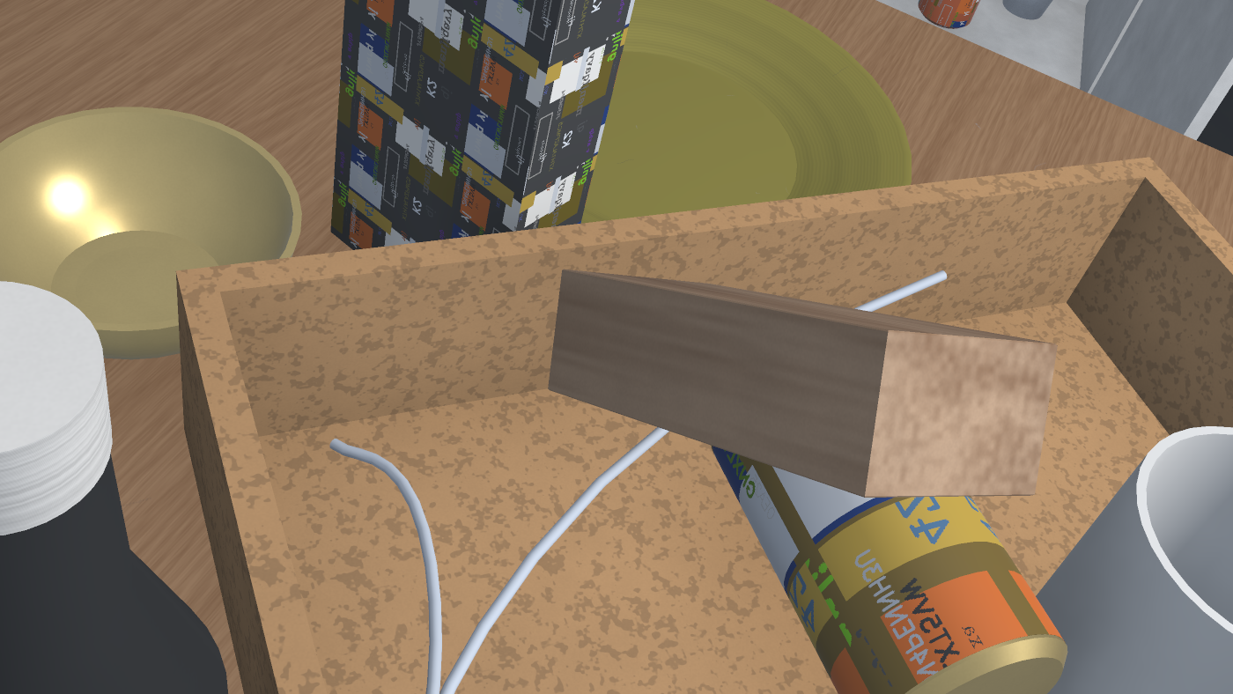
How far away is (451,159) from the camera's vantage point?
457 mm

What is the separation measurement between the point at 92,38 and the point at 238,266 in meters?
0.23

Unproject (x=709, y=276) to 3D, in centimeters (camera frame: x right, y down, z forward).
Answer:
(3.3, -2.5, 47.9)

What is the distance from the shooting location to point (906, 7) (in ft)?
5.88

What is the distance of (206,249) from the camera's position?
19.85 inches

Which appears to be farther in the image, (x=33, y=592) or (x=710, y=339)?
(x=710, y=339)

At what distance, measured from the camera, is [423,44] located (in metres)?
0.44

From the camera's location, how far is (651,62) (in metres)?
0.65

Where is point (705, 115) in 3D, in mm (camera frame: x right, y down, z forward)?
(41, -107, 625)

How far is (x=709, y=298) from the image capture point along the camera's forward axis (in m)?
0.35

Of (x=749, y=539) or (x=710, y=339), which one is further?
(x=749, y=539)

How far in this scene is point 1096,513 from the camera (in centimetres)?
50.6

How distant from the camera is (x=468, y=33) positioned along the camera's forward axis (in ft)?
1.38

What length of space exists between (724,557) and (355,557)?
12.3cm

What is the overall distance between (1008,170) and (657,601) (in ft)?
1.06

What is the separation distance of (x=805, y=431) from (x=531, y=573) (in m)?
0.15

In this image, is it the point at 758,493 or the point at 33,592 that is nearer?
the point at 33,592
